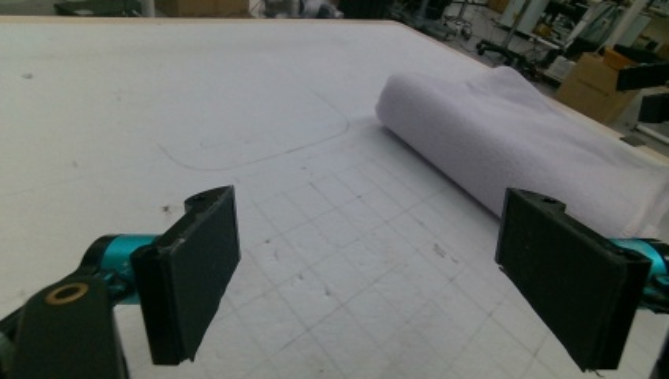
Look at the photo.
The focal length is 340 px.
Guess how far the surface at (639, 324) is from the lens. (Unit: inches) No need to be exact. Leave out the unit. 7
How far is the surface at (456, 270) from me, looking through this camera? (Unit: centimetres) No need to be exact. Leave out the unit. 18
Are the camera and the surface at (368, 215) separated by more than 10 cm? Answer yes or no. Yes.
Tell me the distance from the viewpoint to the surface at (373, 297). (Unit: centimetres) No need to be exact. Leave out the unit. 16
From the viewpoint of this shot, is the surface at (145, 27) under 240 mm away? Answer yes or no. No.
